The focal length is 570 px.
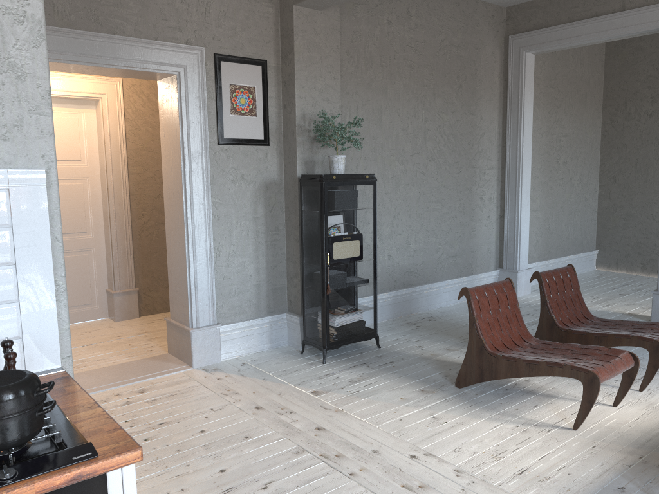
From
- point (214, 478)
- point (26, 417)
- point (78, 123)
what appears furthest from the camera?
point (78, 123)

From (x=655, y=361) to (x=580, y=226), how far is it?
458cm

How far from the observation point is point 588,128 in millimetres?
7905

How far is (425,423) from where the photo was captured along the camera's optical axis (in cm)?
339

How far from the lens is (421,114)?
227 inches

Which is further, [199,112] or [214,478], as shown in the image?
[199,112]

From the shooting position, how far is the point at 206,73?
167 inches

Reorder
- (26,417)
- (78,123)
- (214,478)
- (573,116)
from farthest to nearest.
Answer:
(573,116) > (78,123) > (214,478) > (26,417)

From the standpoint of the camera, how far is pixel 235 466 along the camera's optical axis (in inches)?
115

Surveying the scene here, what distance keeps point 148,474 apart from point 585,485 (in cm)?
213

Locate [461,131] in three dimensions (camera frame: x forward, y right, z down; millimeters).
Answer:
(6175, 1159, -1251)

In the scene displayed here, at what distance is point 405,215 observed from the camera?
226 inches

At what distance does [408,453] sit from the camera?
3.02 metres

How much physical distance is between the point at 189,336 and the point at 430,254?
2739 millimetres

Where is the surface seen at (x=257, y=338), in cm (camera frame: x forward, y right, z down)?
(474, -80, 76)

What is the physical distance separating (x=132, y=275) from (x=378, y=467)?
387 cm

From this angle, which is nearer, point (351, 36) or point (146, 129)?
point (351, 36)

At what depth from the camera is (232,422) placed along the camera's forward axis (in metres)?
3.43

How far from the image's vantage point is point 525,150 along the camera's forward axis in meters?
6.49

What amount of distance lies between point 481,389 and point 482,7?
14.1ft

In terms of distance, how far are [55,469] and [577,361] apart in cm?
292

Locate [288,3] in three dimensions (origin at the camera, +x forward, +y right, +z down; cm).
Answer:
(449, -52, -192)

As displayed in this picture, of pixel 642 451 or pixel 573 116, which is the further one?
pixel 573 116
